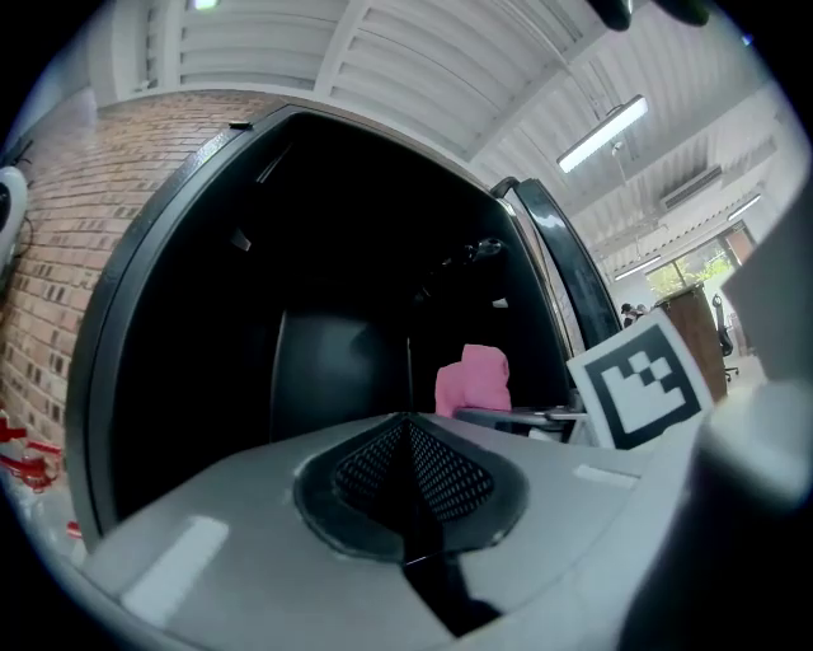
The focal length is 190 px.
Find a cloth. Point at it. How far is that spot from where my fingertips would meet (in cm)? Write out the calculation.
Where the fingertips would meet: at (418, 410), depth ≈ 11.0 cm
Cloth: at (473, 378), depth ≈ 17.8 cm
Forward = object depth − fingertip depth = 17.8 − 11.0 = 6.8 cm
Right of the fingertips ≈ 5.8 cm
Down from the fingertips ≈ 0.2 cm
Distance = √(forward² + right² + down²) = √(6.8² + 5.8² + 0.2²) = 8.9 cm
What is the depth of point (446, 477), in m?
0.07
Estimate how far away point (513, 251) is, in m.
0.24
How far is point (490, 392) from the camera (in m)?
0.16
